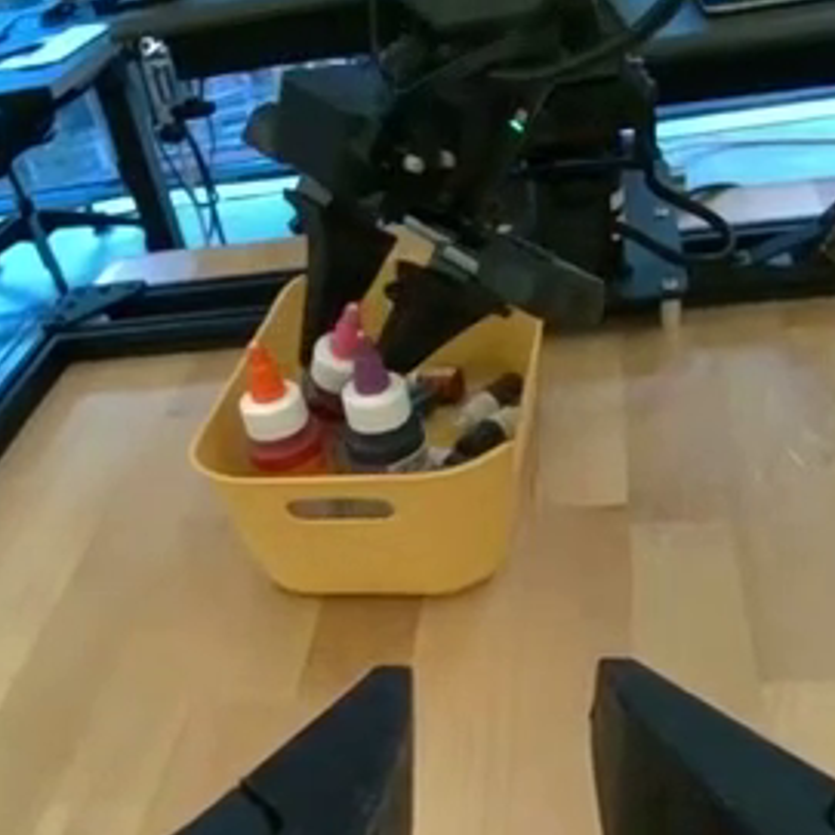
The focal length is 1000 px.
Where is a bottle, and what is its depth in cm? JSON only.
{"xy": [281, 429], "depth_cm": 42.2}
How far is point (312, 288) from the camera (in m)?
0.433
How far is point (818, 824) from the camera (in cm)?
6.9
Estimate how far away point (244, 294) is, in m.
0.700
